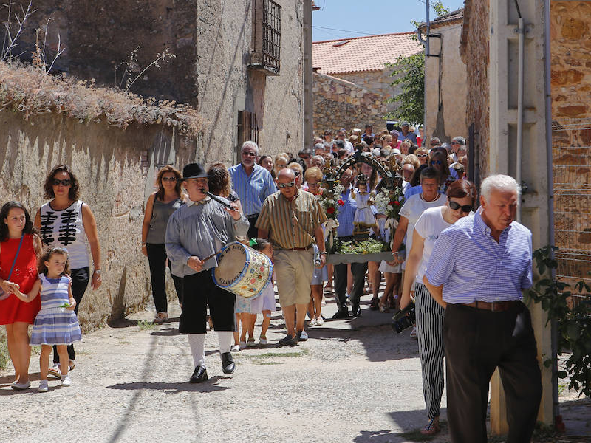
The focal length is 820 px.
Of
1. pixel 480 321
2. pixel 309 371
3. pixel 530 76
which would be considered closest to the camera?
pixel 480 321

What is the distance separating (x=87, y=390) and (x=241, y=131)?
30.7ft

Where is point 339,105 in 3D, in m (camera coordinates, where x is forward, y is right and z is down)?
(33.62, 1.81, -4.76)

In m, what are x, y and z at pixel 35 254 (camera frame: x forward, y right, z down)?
(7.23, -2.30, 0.29)

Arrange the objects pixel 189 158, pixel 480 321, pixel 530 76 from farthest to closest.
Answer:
1. pixel 189 158
2. pixel 530 76
3. pixel 480 321

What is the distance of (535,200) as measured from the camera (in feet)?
17.9

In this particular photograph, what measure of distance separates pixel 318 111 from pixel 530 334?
1157 inches

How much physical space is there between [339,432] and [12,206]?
11.4 ft

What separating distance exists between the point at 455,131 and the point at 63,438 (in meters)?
25.0

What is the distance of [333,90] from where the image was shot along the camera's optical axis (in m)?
33.5

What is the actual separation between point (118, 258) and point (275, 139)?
26.6 feet

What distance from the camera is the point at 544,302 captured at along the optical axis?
5134mm

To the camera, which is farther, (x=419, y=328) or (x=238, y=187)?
(x=238, y=187)

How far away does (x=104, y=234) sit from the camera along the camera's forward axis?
10.2 meters

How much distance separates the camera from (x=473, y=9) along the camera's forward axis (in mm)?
10061

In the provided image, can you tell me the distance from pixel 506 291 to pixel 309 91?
17615 mm

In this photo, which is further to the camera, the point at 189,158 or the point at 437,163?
the point at 189,158

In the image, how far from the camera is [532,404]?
4518 mm

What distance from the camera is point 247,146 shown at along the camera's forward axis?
1053 centimetres

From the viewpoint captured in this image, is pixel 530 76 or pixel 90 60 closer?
pixel 530 76

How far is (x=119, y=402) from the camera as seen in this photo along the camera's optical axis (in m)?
6.52

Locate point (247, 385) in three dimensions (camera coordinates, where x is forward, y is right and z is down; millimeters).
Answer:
(7193, -426, 1447)

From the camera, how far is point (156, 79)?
13245mm
